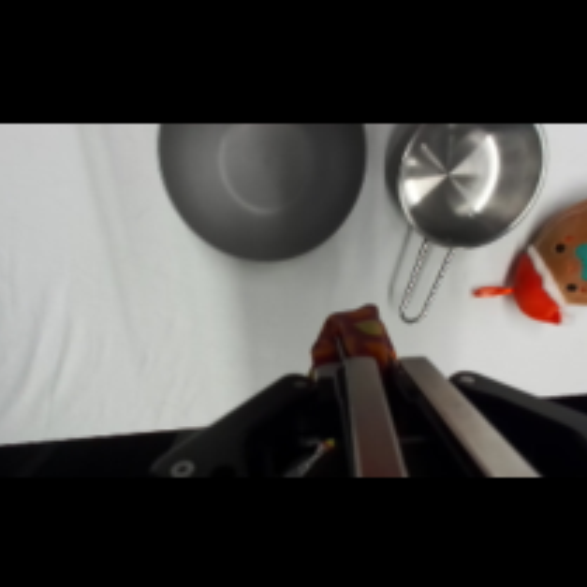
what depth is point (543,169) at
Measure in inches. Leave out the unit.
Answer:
12.1
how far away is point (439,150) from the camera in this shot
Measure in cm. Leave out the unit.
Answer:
34.4
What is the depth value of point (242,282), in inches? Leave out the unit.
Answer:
15.2
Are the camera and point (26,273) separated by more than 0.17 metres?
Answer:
yes
